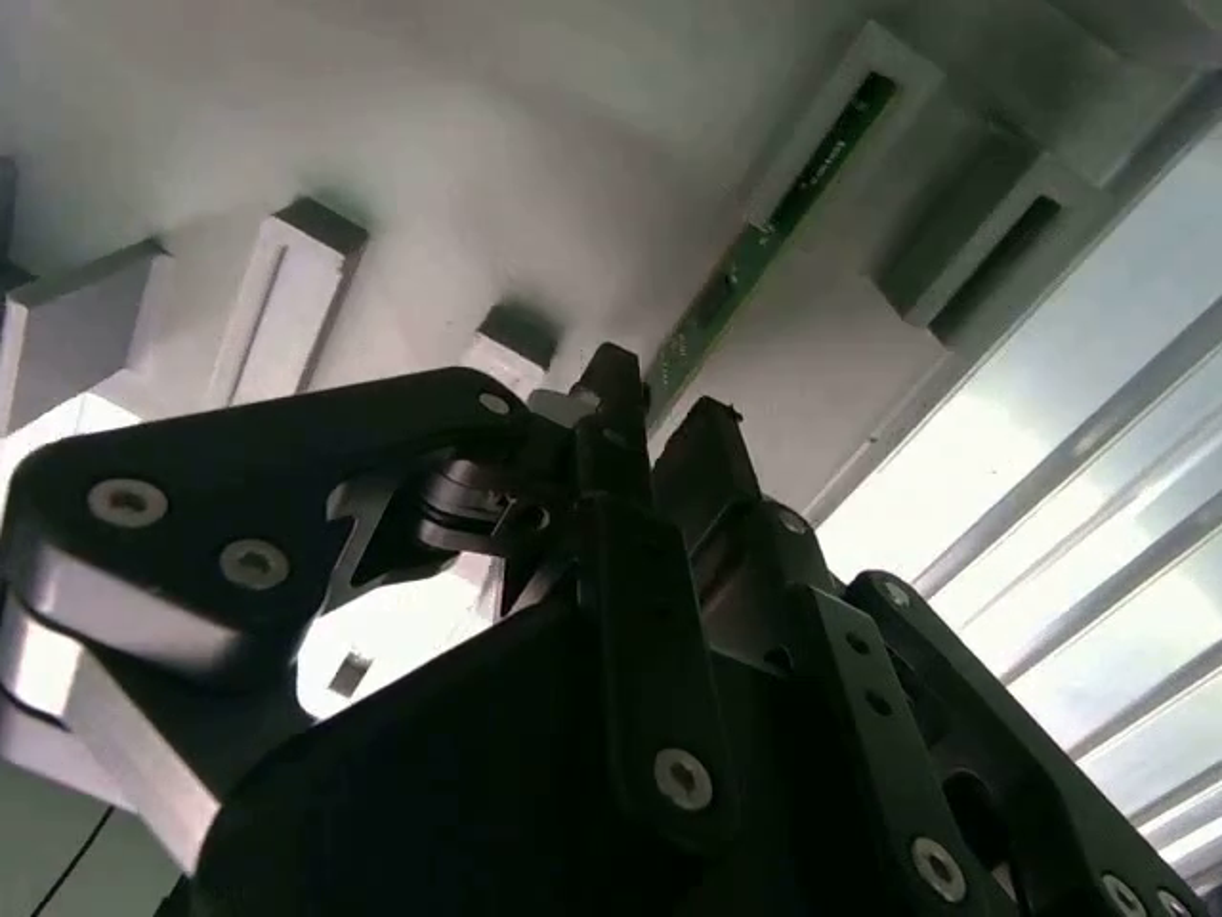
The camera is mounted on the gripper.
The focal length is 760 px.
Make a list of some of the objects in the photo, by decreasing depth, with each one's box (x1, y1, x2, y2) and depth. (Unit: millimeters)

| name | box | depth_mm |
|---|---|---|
| ribbed metal panel | [821, 130, 1222, 888] | 187 |
| gray slotted block | [208, 199, 369, 407] | 155 |
| gray slotted block | [0, 241, 162, 436] | 150 |
| gray slotted block | [876, 128, 1100, 346] | 127 |
| gray slotted block | [747, 21, 945, 227] | 116 |

